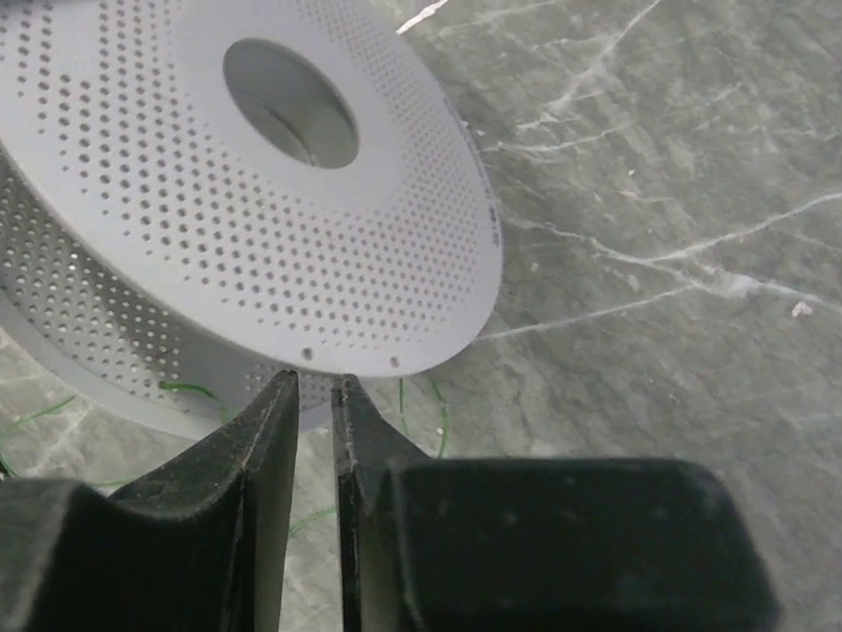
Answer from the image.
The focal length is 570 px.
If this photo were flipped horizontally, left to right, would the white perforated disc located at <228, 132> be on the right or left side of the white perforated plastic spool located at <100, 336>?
left

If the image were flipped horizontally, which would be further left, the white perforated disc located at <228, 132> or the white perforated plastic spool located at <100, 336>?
the white perforated disc

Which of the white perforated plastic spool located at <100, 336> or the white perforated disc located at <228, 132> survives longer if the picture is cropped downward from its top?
the white perforated plastic spool

